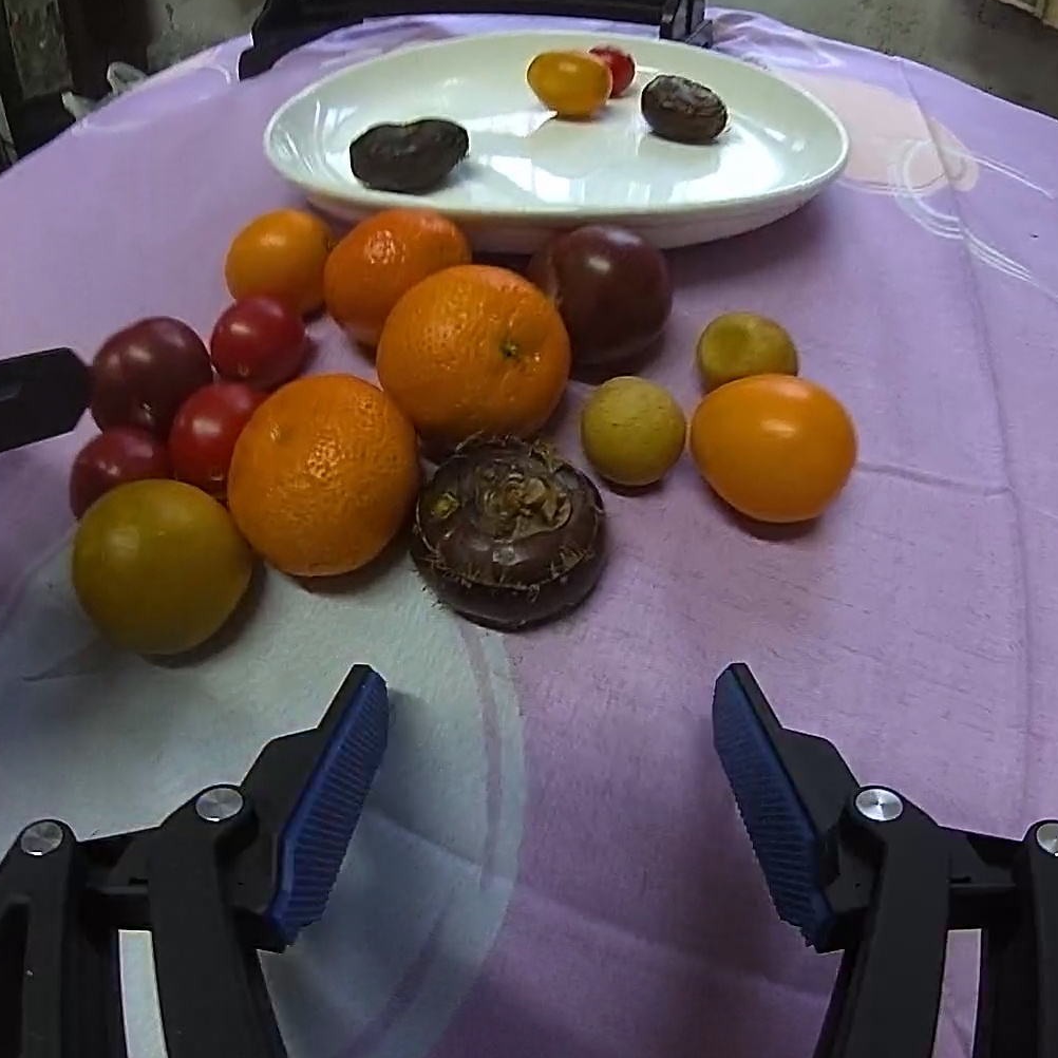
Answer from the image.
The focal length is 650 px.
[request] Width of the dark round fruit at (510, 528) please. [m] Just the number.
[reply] 0.041
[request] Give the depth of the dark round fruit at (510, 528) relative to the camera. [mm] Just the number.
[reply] 126
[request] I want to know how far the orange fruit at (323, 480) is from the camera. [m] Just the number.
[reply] 0.123
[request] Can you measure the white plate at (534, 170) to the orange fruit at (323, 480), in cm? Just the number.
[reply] 19.2
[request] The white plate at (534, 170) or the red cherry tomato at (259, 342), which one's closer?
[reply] red cherry tomato
